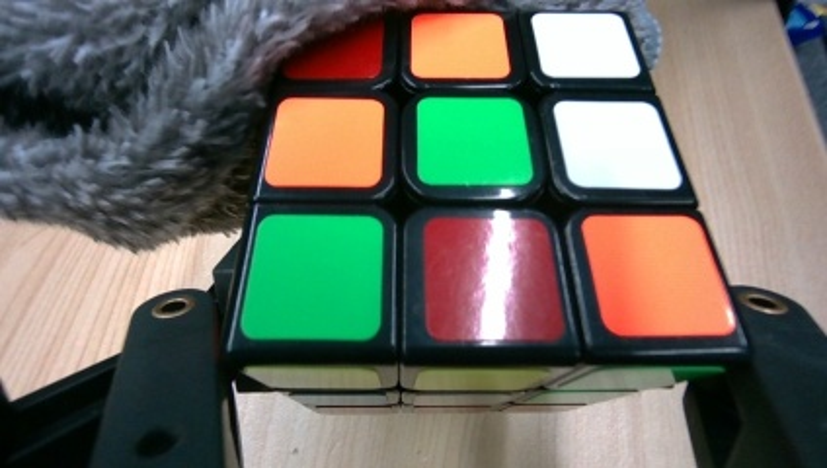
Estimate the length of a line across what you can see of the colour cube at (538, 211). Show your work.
Real span ≈ 7.1 cm
Opposite edges: (250, 211), (697, 211)
Span in pixels = 697 - 250 = 447 px
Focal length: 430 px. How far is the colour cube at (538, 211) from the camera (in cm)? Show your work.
Distance = focal length · real span / span in pixels = 430 · 7.1 / 447 = 6.8 cm
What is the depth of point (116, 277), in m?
0.186
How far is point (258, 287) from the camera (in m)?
0.062
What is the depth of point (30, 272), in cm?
19.2
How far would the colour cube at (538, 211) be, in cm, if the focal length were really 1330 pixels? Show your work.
Distance = focal length · real span / span in pixels = 1330 · 7.1 / 447 = 21.1 cm
